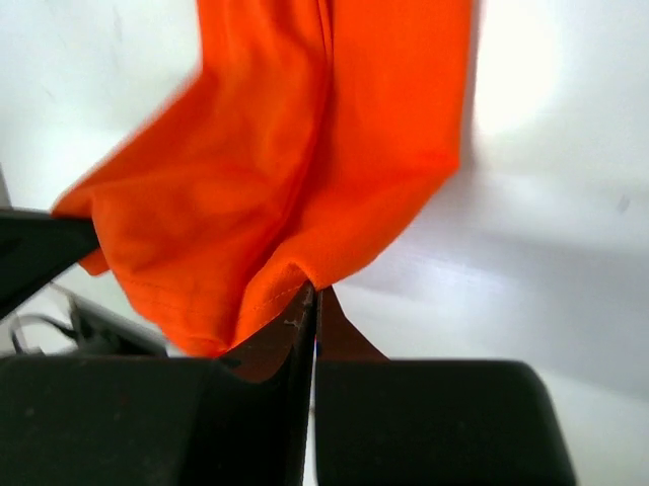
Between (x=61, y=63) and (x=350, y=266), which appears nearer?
(x=350, y=266)

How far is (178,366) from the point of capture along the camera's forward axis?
34mm

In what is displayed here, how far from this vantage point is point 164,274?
0.587 feet

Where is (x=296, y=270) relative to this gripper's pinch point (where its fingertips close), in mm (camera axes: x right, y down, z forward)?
(-8, -8, 0)

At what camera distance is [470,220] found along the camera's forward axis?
218 millimetres

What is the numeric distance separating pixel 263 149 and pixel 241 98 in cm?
3.4

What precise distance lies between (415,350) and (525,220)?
110 mm

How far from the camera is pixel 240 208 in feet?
0.69

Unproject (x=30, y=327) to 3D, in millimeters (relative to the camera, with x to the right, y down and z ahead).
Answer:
(-470, 136, 610)

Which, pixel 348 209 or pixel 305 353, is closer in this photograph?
pixel 305 353

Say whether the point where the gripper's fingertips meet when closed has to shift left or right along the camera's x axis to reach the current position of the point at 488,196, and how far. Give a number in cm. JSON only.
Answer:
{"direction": "right", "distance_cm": 8.8}

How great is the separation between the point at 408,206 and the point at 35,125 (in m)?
0.48

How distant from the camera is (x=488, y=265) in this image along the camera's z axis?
0.22 metres

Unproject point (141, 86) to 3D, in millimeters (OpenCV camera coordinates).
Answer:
(-164, -132, 338)

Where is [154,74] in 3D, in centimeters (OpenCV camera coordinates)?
(-14.7, -13.6, 32.4)

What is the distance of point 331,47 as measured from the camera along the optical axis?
212 mm

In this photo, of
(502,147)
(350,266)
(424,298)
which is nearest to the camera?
(350,266)

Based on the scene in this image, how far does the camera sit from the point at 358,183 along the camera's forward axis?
0.22 m

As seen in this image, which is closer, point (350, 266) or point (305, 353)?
point (305, 353)

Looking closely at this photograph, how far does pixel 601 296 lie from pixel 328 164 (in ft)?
0.51

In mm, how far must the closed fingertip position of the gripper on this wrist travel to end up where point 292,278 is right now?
11

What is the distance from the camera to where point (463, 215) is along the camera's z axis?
0.22m

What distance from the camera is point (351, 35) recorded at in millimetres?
206

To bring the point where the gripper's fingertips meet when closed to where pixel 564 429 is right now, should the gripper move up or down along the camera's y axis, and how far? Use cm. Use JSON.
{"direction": "down", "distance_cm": 8.8}

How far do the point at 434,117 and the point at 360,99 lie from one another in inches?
1.59

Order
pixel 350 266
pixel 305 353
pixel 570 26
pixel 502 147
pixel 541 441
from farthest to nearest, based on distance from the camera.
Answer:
1. pixel 502 147
2. pixel 570 26
3. pixel 350 266
4. pixel 305 353
5. pixel 541 441

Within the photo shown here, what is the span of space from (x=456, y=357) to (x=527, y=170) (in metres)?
0.12
